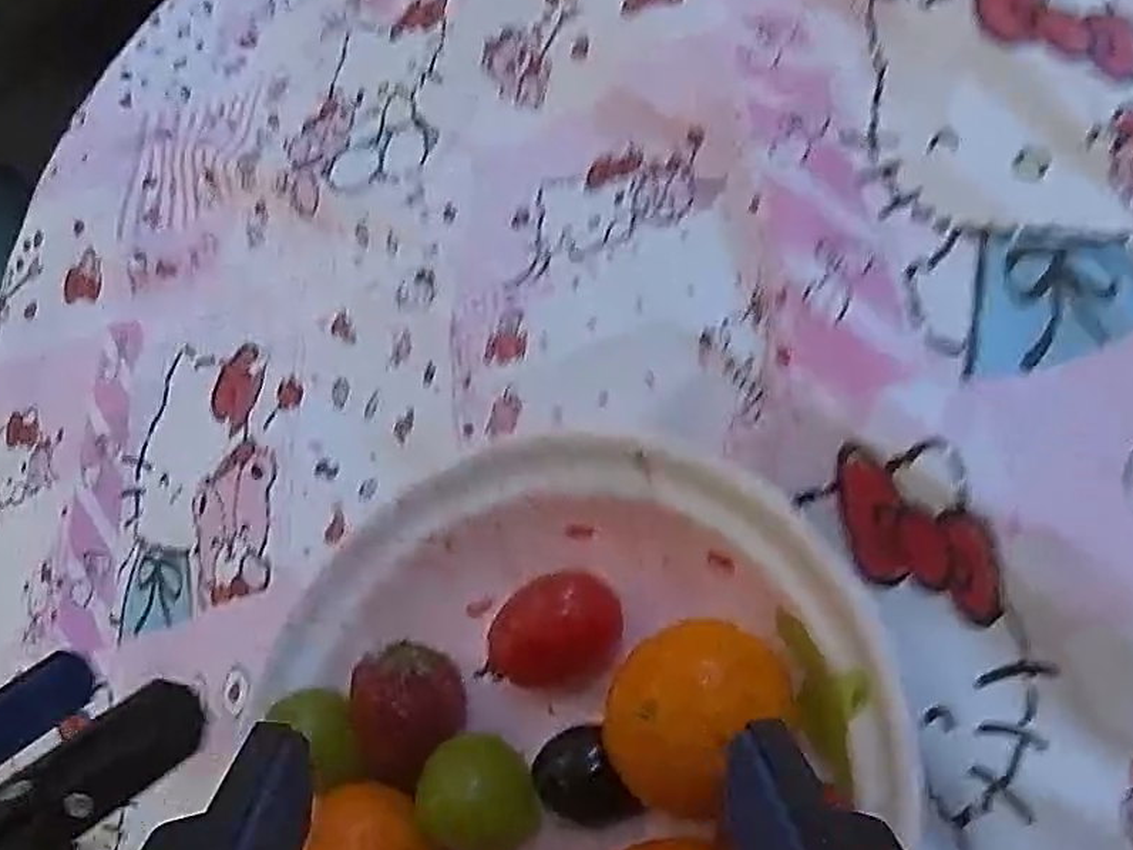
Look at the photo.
teleop here, will the red tomato at <554, 632> fit between the pads at 8 centimeters open?
A) No
B) Yes
B

I'd like the distance from the camera to the red tomato at <554, 632>.
A) 11 centimeters
B) 3 centimeters
C) 5 centimeters
D) 22 centimeters
D

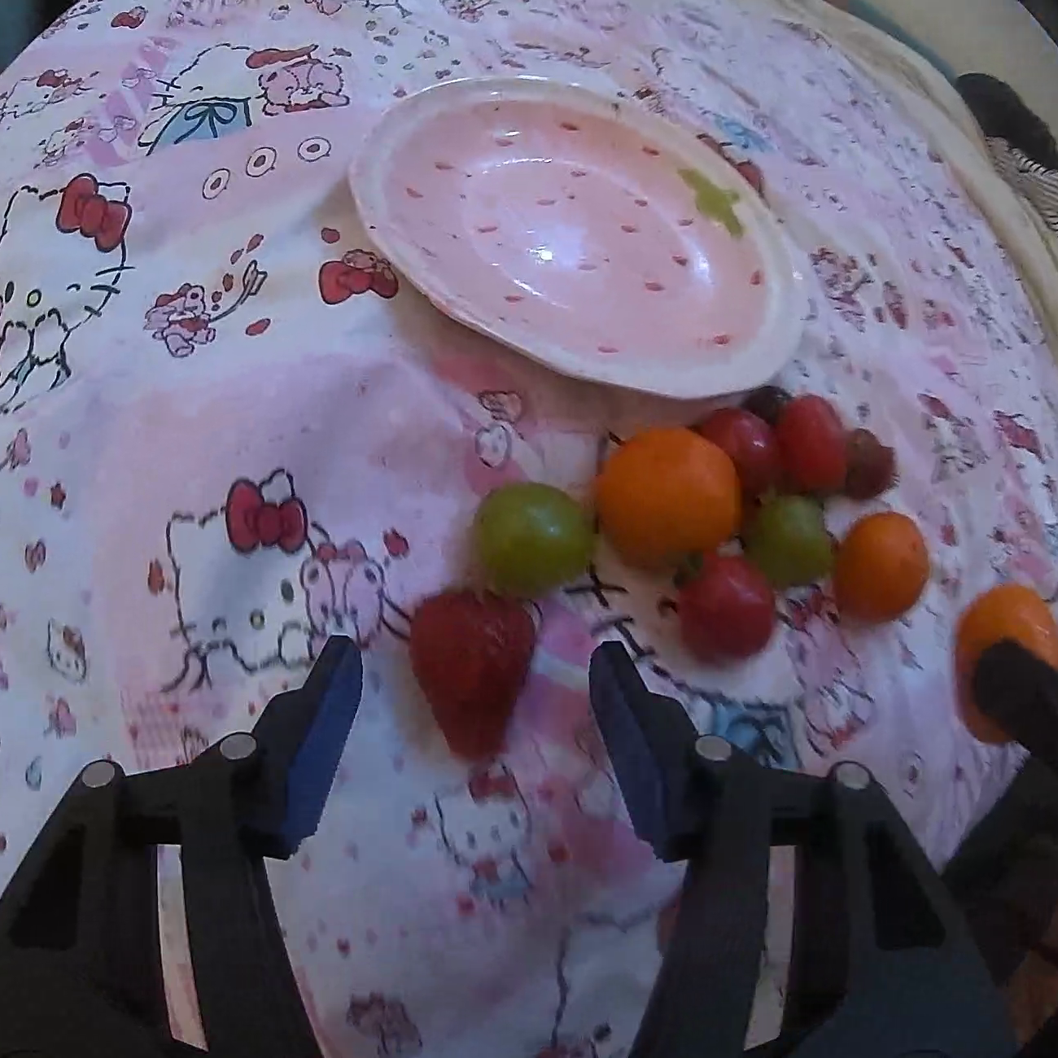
teleop here, will the green grape at <531, 534> fit between the pads at 7 centimeters open?
A) No
B) Yes
B

I'd like the distance from the camera to the small orange at <879, 574>.
A) 7 centimeters
B) 14 centimeters
B

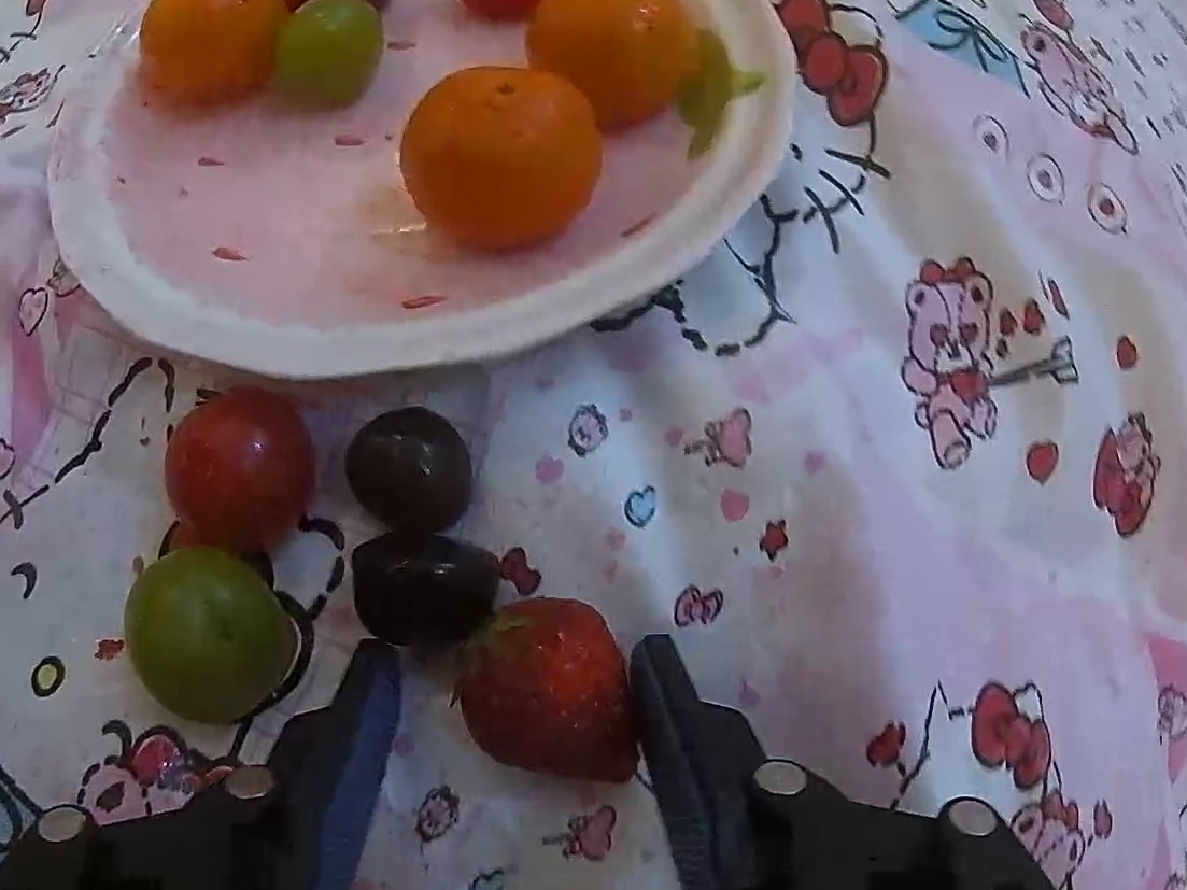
I'd like the distance from the camera to the plate.
A) 61 centimeters
B) 30 centimeters
C) 15 centimeters
C

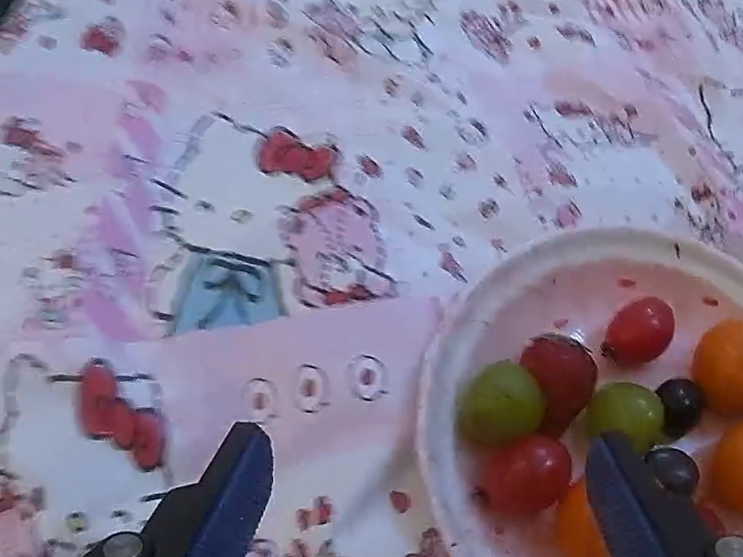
I'd like the distance from the camera to the red cherry tomato at <527, 474>.
A) 19 centimeters
B) 12 centimeters
C) 31 centimeters
A

